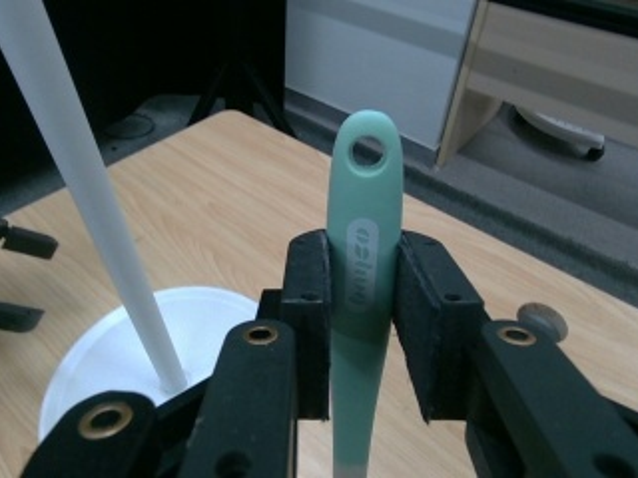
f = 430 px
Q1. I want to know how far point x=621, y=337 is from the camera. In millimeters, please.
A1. 423mm

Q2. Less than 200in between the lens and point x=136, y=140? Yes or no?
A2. yes

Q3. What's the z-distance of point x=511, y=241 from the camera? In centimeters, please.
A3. 139.7cm

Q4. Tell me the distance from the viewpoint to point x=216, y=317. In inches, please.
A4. 16.1in

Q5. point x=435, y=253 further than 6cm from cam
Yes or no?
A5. yes

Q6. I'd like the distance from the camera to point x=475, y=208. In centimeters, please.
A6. 151.7cm

